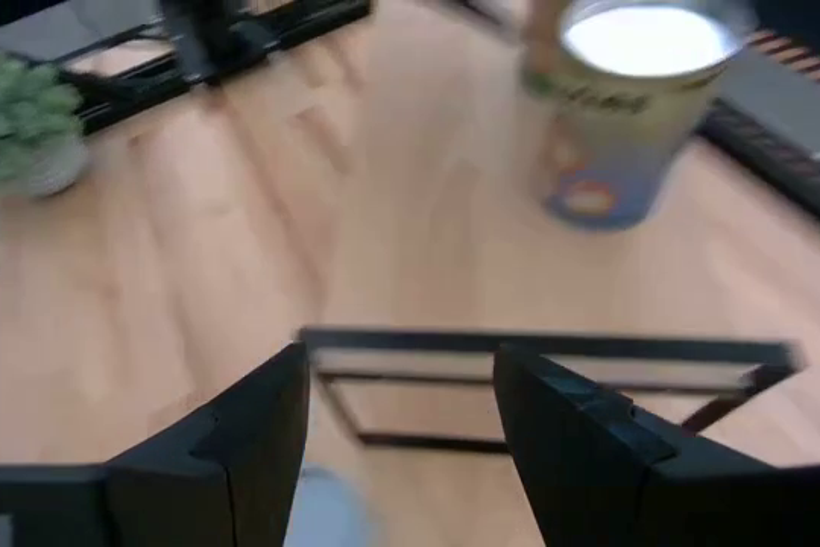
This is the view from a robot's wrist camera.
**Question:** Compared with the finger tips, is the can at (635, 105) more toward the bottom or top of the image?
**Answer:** Top

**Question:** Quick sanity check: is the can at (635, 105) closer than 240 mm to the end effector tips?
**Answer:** Yep

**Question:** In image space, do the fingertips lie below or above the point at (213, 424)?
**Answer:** Above

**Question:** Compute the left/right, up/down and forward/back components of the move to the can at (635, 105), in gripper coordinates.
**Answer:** Right: 101 mm / up: 51 mm / forward: 118 mm

